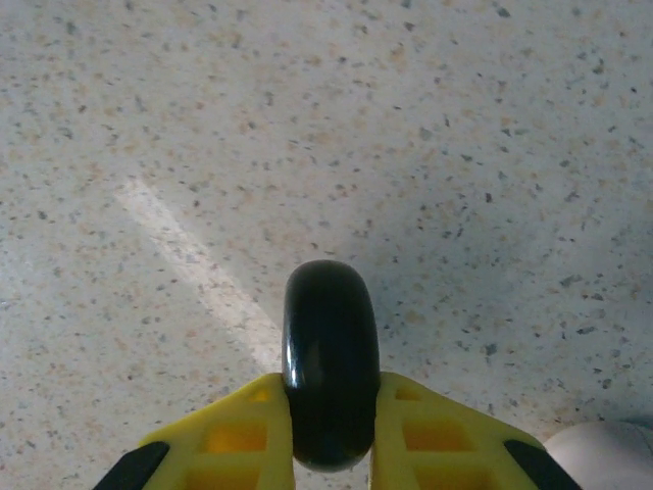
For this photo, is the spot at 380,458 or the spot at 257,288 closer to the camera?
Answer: spot at 380,458
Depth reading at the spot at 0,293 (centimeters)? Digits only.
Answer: 18
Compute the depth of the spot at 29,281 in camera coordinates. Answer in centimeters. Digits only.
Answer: 17
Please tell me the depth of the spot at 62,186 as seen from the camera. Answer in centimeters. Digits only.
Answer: 16
